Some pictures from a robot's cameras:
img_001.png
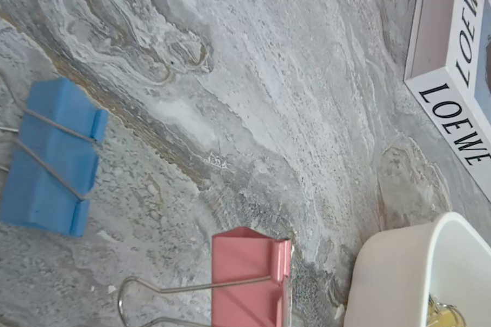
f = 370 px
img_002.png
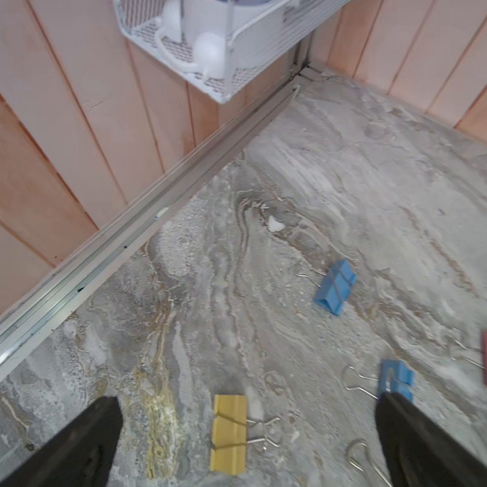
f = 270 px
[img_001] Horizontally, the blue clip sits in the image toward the left.
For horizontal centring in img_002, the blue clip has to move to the left.
